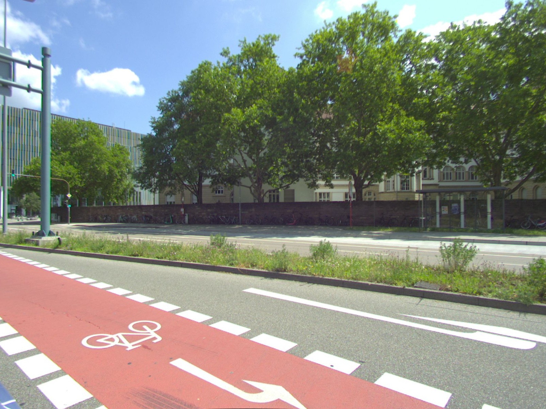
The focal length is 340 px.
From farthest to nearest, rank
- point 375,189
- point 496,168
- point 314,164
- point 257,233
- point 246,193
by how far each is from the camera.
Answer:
point 375,189, point 246,193, point 314,164, point 496,168, point 257,233

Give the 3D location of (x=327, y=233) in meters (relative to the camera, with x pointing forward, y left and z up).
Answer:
(22.78, -3.58, -1.85)

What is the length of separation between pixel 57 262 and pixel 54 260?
1.52 ft

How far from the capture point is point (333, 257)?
26.8 feet

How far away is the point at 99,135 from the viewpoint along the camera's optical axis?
173ft

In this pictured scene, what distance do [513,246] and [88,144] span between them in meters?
50.3

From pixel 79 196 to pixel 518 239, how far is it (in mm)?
54213

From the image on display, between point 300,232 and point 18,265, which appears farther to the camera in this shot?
point 300,232

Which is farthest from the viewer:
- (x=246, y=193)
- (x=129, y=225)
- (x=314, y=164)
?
(x=246, y=193)

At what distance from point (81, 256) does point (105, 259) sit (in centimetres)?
135

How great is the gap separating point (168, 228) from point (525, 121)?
3150 cm

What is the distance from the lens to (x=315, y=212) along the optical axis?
3214cm

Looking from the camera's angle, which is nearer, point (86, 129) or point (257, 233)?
point (257, 233)

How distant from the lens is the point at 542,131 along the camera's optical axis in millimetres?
24253

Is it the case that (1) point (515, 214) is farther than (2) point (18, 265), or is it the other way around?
(1) point (515, 214)

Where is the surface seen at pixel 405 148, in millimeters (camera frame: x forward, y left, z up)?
(23378, -8801, 3679)

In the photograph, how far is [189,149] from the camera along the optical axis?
30.2m

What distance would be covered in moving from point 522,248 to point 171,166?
92.9 ft

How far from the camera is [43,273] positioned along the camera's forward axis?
7.51 meters

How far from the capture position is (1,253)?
11223 millimetres

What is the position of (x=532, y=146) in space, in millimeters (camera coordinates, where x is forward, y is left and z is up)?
(28210, -20399, 4433)

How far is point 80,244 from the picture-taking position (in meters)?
11.2

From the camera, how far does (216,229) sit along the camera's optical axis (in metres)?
29.5
